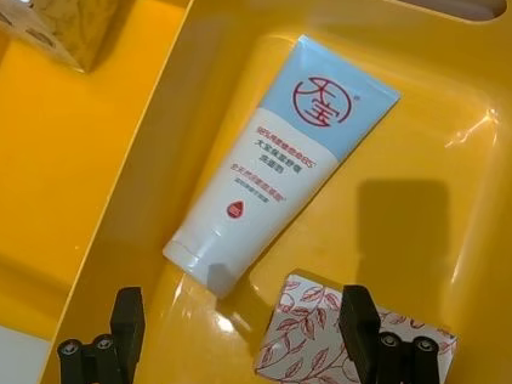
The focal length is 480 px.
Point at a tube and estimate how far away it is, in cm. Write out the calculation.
Pixel: (323, 103)
Edge pixels: (208, 287), (350, 66)
Apparent span = sqrt((350 - 208)^2 + (287 - 66)^2) = 263 px
Real span: about 17.1 cm
Depth = focal length * real span / apparent span = 480 * 17.1 / 263 = 31.2 cm
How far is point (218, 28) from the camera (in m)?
0.26
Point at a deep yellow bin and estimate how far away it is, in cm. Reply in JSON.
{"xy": [460, 212], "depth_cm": 30.3}
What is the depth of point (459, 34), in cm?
26.9
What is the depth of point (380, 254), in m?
0.31
